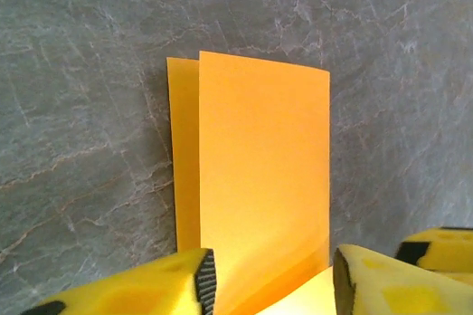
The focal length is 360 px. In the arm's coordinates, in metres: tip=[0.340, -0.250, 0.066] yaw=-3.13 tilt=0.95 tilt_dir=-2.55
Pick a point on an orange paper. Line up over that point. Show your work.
Orange paper: at (252, 193)
Going straight down, the gripper lands at: (165, 231)
Error right in the image ≈ 0.029 m
Error up in the image ≈ 0.012 m
Image right, in the arm's axes = (cos(yaw), sin(yaw)) = (cos(-3.13), sin(-3.13)) = (-1.000, -0.012)
Image up, in the arm's axes = (-sin(yaw), cos(yaw)) = (0.012, -1.000)
Move = error right × image right + error up × image up = 0.029 × (-1.000, -0.012) + 0.012 × (0.012, -1.000) = (-0.029, -0.012) m
Target = tip + move = (0.340, -0.250) + (-0.029, -0.012) = (0.311, -0.262) m
Distance to move = √((-0.029)² + (-0.012)²) = 0.031 m
Lined up to begin with (within 0.02 m)? 0.031 ≥ 0.02, so no
